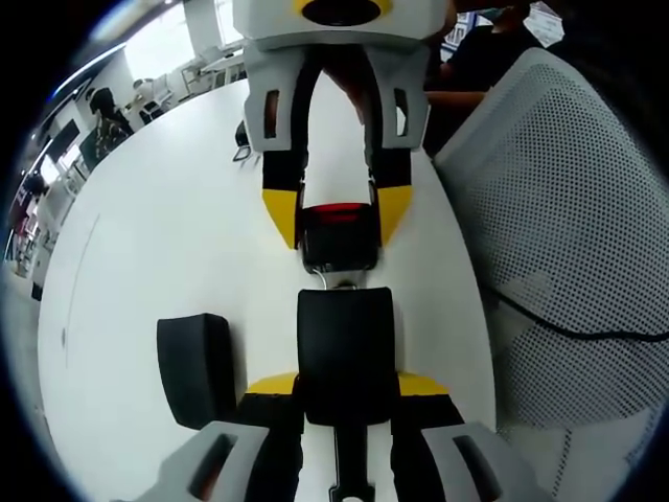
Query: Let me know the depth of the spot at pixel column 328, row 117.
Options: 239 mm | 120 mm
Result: 239 mm
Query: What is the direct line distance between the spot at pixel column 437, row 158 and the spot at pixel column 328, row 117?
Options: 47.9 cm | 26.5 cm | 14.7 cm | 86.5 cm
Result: 14.7 cm
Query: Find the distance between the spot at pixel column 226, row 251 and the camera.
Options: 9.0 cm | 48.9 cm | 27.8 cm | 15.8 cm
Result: 15.8 cm
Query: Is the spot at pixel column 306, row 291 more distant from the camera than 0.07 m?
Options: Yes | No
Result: Yes
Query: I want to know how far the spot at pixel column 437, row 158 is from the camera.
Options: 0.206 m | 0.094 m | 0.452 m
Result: 0.206 m
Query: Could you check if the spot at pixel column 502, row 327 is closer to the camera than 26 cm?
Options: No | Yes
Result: Yes
